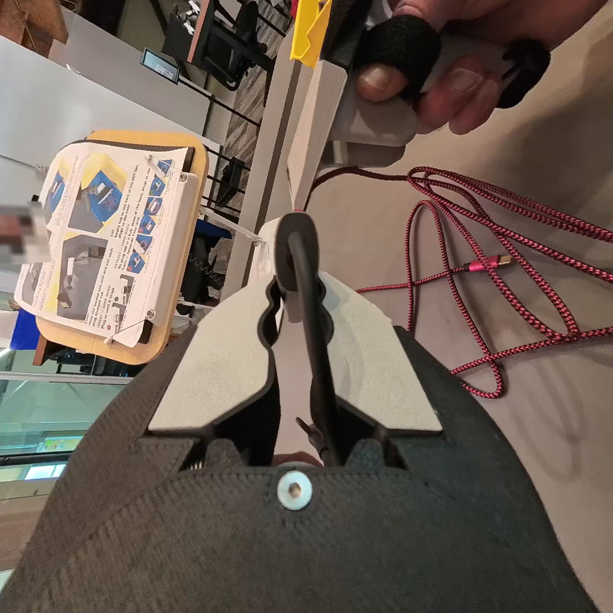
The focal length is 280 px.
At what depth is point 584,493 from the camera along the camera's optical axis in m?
0.148

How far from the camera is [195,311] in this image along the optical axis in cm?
388.6

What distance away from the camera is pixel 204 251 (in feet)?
5.930

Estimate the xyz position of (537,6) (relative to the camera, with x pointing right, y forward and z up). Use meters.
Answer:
(0.114, 0.137, 0.149)

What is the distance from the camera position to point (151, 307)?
358 millimetres

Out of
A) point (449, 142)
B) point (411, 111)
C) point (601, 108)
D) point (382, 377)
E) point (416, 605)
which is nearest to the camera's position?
point (416, 605)

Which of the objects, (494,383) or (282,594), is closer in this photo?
(282,594)

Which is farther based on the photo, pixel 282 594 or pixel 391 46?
pixel 391 46

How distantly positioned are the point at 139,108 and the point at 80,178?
4.821m

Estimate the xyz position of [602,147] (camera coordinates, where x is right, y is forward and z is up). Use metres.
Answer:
(0.169, 0.163, 0.092)

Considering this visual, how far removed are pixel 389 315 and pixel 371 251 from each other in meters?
0.077

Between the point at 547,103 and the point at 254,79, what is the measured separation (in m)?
4.773

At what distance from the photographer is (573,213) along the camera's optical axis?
0.552ft

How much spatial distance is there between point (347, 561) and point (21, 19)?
782.0 centimetres

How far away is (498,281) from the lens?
0.187m

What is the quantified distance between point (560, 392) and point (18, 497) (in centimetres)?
428.3

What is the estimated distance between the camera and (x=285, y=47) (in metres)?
0.684

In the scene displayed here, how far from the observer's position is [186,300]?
1.922 m

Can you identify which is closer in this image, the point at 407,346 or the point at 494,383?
the point at 407,346

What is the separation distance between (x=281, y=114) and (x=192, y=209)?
1.259 ft

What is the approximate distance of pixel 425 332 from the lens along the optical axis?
23.3cm

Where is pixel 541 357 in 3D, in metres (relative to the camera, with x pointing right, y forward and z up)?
(0.137, 0.170, -0.029)

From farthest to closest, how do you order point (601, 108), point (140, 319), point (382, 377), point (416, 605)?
point (140, 319) → point (601, 108) → point (382, 377) → point (416, 605)
